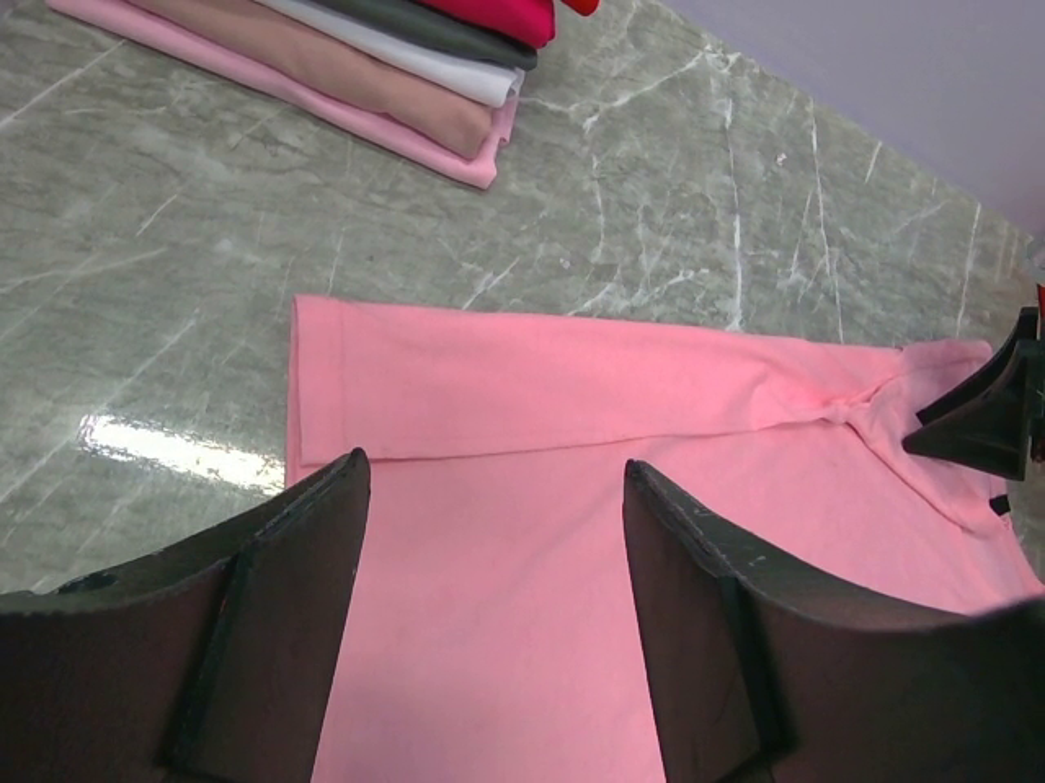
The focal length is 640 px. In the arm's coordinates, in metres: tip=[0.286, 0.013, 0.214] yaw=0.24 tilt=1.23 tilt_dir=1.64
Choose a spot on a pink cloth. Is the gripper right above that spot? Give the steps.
Pink cloth: at (492, 664)
Spot straight below the gripper: (343, 537)
Offset right in the image: about 0.084 m
Offset up in the image: about -0.063 m
Image right, in the arm's axes = (cos(yaw), sin(yaw)) = (cos(0.24), sin(0.24)) = (0.971, 0.238)
Image up, in the arm's axes = (-sin(yaw), cos(yaw)) = (-0.238, 0.971)
Move = offset right * image right + offset up * image up = 0.084 * (0.971, 0.238) + (-0.063) * (-0.238, 0.971) = (0.097, -0.041) m
New position = tip + move = (0.286, 0.013) + (0.097, -0.041) = (0.383, -0.028) m
Distance to move = sqrt(0.097^2 + (-0.041)^2) = 0.105 m
Lined up (within 0.02 m)? 0.105 >= 0.02, so no
